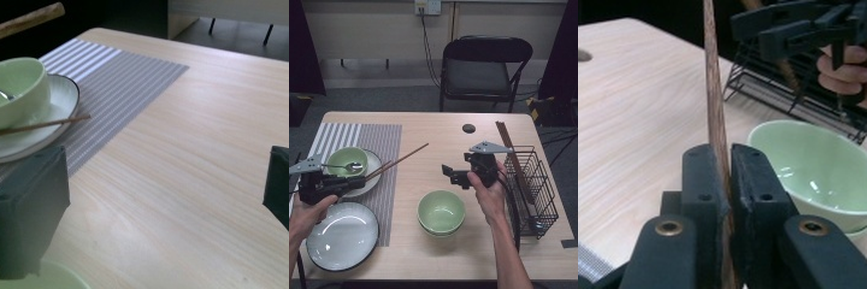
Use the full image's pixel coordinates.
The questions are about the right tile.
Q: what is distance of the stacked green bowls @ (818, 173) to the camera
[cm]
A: Estimated at 34.8 centimetres.
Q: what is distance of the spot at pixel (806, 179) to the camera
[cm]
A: Estimated at 34.9 centimetres.
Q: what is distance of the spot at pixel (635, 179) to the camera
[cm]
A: Estimated at 32.8 centimetres.
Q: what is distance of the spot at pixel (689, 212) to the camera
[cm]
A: Estimated at 7.6 centimetres.
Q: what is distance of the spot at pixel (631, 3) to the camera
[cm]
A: Estimated at 141.7 centimetres.
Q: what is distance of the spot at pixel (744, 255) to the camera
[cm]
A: Estimated at 7.8 centimetres.
